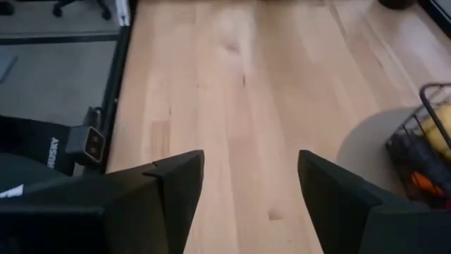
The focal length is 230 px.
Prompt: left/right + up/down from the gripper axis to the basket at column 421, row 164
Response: 27.2 centimetres right, 10.9 centimetres down.

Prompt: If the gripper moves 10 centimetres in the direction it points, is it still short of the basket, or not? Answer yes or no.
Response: Yes.

